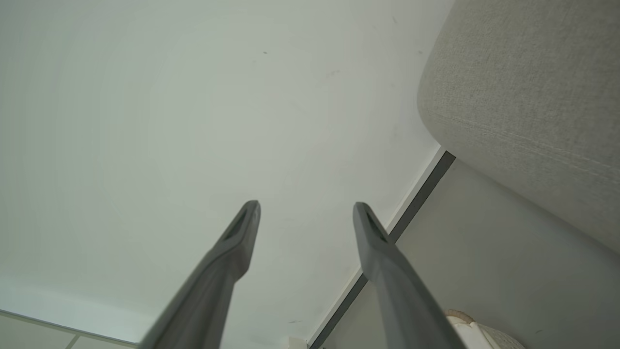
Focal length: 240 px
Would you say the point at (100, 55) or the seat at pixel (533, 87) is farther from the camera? the point at (100, 55)
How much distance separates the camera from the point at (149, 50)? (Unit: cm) 52.6 centimeters
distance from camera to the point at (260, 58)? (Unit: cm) 54.8 centimeters
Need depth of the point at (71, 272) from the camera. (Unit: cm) 81.1 centimeters
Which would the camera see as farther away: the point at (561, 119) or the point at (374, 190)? the point at (374, 190)
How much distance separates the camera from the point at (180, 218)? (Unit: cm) 73.6 centimeters
